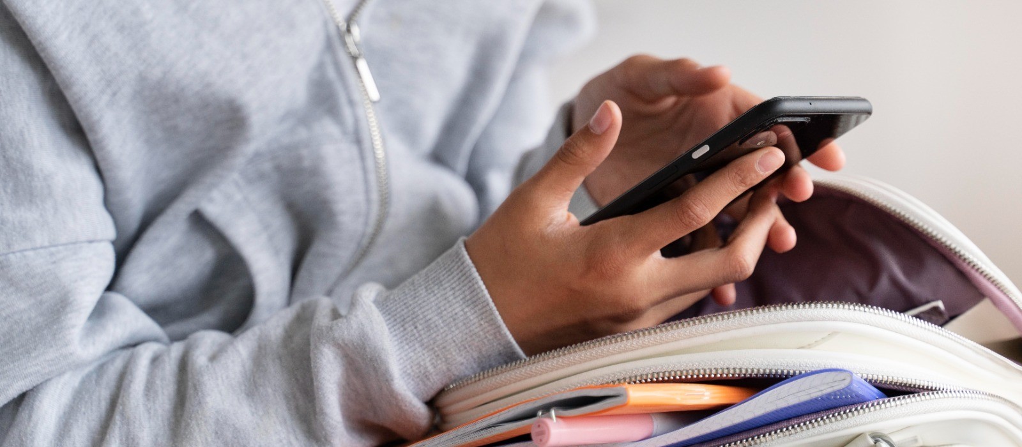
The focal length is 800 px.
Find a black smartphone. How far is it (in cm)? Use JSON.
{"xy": [743, 139], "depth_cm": 33.4}
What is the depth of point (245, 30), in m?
0.441
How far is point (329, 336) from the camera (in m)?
0.365
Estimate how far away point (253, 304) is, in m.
0.483
